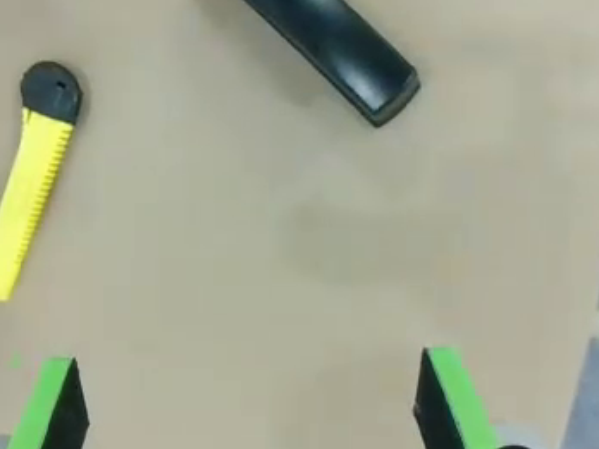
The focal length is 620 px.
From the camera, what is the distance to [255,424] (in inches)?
13.92

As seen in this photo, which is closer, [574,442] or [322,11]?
[322,11]

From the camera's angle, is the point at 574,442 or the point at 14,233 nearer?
the point at 14,233

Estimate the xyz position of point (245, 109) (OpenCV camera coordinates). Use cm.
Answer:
(-2.8, -6.0, 32.0)

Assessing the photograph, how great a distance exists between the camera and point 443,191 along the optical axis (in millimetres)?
325

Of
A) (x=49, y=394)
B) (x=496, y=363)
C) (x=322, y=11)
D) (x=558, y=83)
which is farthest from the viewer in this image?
(x=496, y=363)

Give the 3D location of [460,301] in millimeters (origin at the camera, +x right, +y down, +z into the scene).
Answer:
(89, 43, 336)

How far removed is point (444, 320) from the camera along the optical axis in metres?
0.338

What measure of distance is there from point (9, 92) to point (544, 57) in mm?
298

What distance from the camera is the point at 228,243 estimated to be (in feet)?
1.097

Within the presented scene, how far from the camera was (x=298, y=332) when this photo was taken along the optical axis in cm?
34.2

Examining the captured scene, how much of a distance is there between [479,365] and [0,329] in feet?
0.939

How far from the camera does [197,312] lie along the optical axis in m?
0.342

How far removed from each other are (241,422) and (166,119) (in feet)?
0.588

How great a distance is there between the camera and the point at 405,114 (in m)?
0.318

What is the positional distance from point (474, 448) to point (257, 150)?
241 mm

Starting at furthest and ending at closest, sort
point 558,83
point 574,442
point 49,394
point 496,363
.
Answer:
1. point 574,442
2. point 496,363
3. point 558,83
4. point 49,394

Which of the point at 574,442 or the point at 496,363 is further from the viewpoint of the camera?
the point at 574,442

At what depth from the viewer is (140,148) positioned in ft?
1.069

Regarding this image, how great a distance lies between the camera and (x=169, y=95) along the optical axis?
0.320 metres

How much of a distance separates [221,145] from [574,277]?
0.692 ft

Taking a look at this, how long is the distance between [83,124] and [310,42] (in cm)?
13.9

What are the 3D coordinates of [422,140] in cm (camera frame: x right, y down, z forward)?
(6.5, -4.3, 32.0)
